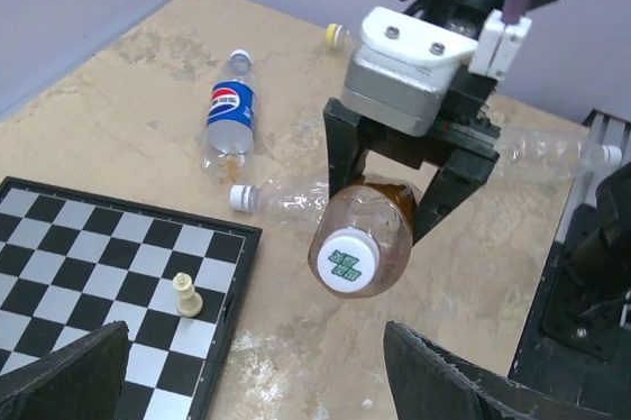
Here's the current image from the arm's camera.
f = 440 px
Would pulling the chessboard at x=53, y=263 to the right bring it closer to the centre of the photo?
yes
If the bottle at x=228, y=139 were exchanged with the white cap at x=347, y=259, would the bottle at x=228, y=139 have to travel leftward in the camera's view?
no
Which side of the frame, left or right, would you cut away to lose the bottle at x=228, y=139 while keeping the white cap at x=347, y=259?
left
